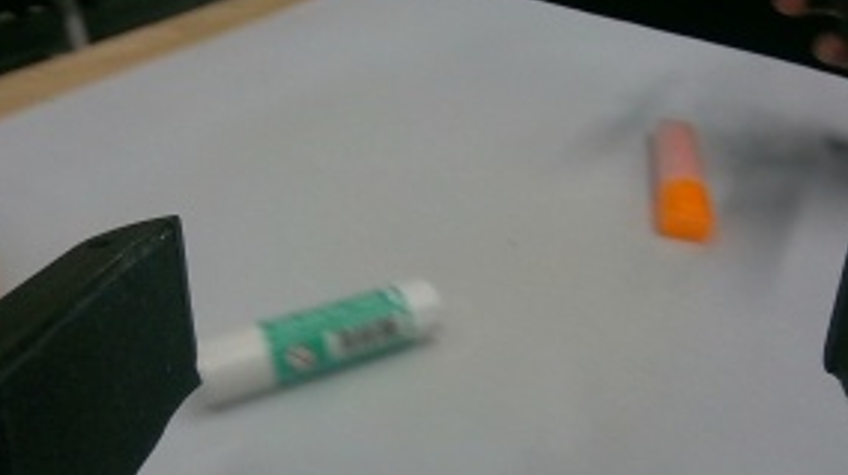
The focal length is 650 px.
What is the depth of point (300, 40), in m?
0.526
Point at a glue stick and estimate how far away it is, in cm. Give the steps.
Position in the image: (318, 339)
Edge pixels: (309, 309), (328, 371)
Span in the image = sqrt((328 - 309)^2 + (371 - 309)^2) = 65 px
Physical span: about 2.5 cm
Distance = focal length * physical span / span in the image = 650 * 2.5 / 65 = 25.0 cm
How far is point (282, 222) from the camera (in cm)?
33.7
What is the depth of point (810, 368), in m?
0.281
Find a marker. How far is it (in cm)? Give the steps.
Position in the image: (679, 180)
Edge pixels: (652, 180), (706, 180)
Span in the image = 706 - 652 = 54 px
Physical span: about 2.9 cm
Distance = focal length * physical span / span in the image = 650 * 2.9 / 54 = 34.9 cm
